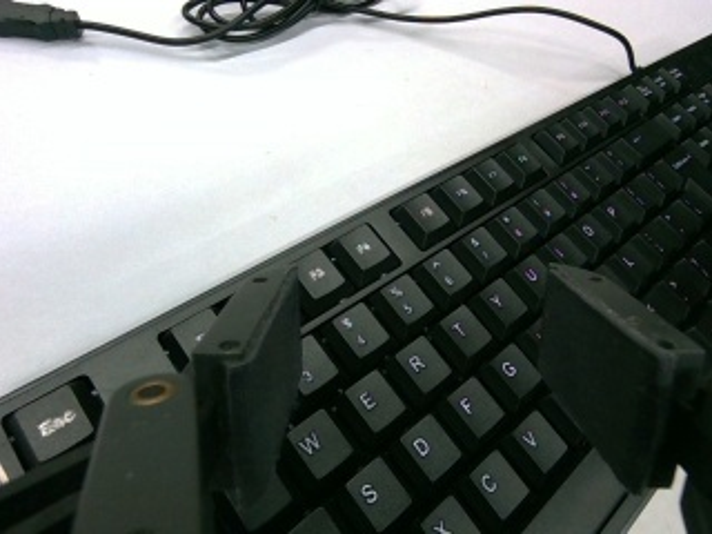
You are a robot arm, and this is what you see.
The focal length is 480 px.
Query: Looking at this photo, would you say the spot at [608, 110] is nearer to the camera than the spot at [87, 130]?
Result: No
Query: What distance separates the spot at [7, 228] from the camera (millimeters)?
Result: 163mm
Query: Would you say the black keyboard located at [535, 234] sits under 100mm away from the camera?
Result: No
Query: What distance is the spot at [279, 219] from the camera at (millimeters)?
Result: 185mm
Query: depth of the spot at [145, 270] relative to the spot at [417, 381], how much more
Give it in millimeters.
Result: 25mm
